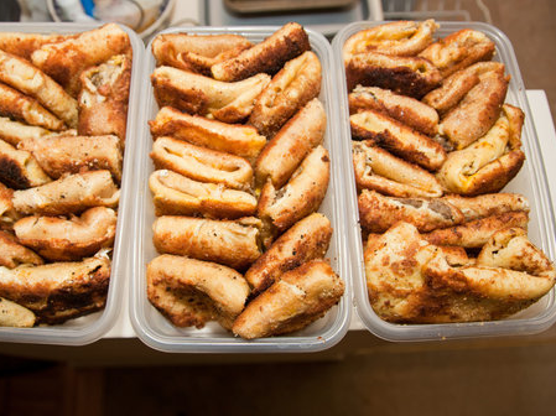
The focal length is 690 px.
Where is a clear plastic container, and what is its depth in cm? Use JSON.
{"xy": [330, 209], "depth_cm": 54.5}
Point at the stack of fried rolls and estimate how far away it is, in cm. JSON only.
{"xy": [240, 185], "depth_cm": 52.5}
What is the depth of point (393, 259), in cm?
51.0
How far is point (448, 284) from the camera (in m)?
0.495
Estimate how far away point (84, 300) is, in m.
0.512
